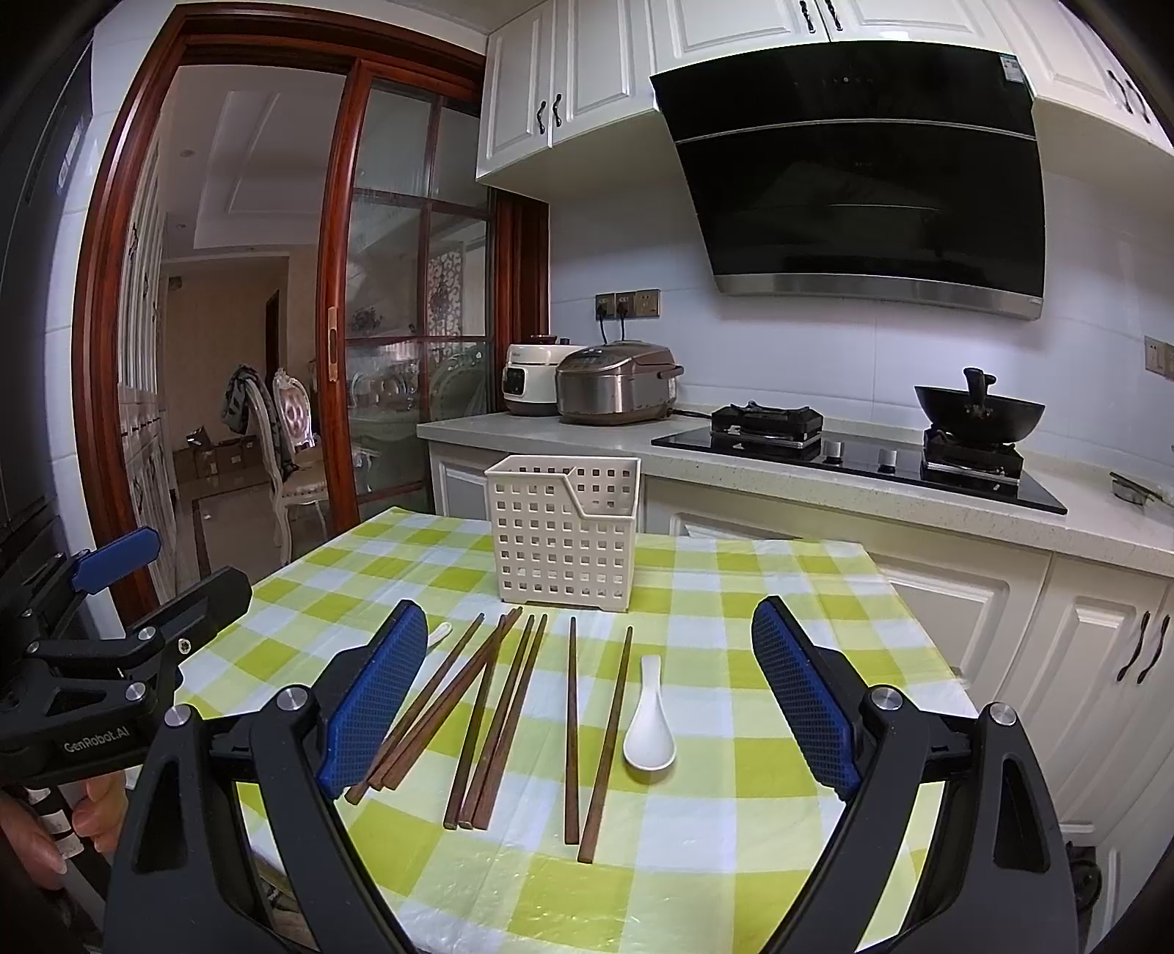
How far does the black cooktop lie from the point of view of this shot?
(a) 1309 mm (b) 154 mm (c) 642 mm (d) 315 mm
(c)
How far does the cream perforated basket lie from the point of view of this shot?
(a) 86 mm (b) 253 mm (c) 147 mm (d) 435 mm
(d)
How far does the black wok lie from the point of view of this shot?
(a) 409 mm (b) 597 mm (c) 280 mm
(b)
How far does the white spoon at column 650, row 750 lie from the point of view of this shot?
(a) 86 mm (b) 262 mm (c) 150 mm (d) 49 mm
(b)
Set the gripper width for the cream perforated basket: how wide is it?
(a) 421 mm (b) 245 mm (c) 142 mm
(c)
